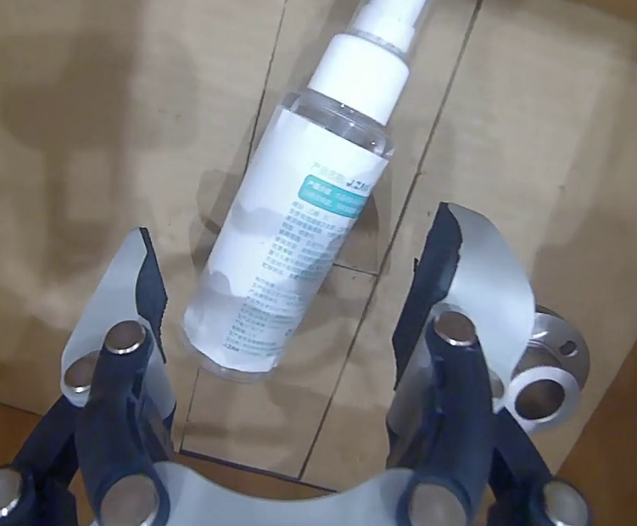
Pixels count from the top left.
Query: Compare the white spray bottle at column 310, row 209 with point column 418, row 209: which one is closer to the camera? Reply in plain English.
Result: In the comparison between the white spray bottle at column 310, row 209 and point column 418, row 209, the closer to the camera is the white spray bottle at column 310, row 209.
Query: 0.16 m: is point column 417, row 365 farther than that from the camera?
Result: no
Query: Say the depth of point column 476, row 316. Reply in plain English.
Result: In camera coordinates, point column 476, row 316 has a depth of 0.089 m.
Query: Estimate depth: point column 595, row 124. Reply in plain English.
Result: The image puts point column 595, row 124 at a depth of 0.142 m.
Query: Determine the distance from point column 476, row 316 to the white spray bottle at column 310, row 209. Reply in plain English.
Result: As the crow flies, point column 476, row 316 to the white spray bottle at column 310, row 209 is 0.051 m.
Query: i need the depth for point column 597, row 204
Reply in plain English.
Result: Relative to the camera, point column 597, row 204 sits at a depth of 0.152 m.
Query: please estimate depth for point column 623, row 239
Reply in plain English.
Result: Point column 623, row 239 has a depth from the camera of 0.157 m.
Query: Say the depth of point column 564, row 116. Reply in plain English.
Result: Point column 564, row 116 appears at a camera distance of 0.141 m.
